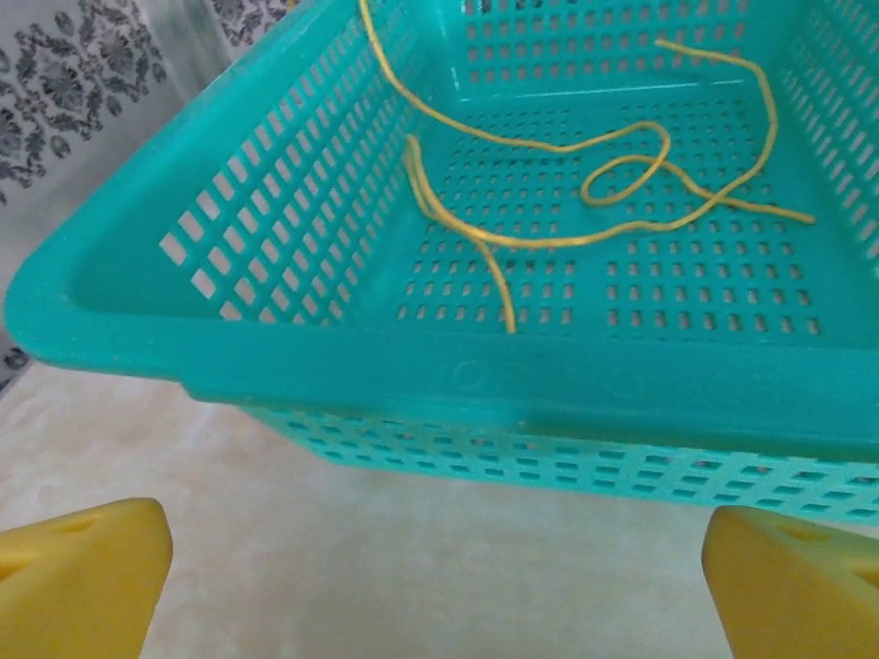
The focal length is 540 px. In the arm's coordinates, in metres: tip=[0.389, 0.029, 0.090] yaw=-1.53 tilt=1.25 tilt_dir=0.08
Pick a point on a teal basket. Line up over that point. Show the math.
Teal basket: at (257, 264)
Spot straight below the gripper: (469, 658)
Gap right in the image ≈ -0.065 m
Gap up in the image ≈ 0.109 m
Image right, in the arm's axes = (cos(yaw), sin(yaw)) = (cos(-1.53), sin(-1.53)) = (0.041, -0.999)
Image up, in the arm's axes = (-sin(yaw), cos(yaw)) = (0.999, 0.041)
Move = gap right × image right + gap up × image up = -0.065 × (0.041, -0.999) + 0.109 × (0.999, 0.041) = (0.106, 0.069) m
New position = tip + move = (0.389, 0.029) + (0.106, 0.069) = (0.495, 0.098) m
Distance to move = √(0.106² + 0.069²) = 0.126 m
Already lined up (within 0.02 m)? 0.126 ≥ 0.02, so no
